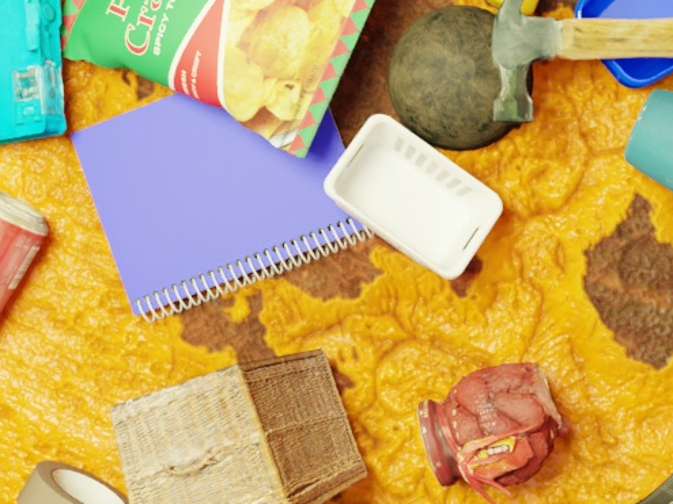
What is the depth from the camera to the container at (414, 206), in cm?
99.6
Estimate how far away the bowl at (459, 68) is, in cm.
100.9
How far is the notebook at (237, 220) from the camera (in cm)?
103.2
